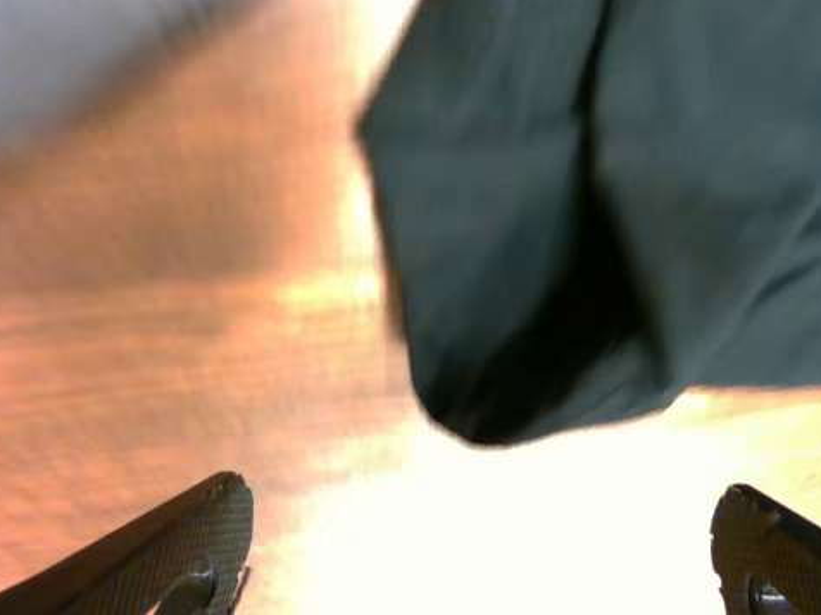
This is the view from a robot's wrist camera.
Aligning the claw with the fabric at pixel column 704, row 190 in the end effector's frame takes 7.5 cm right and 2.3 cm up.
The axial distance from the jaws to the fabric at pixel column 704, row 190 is 12.0 cm.
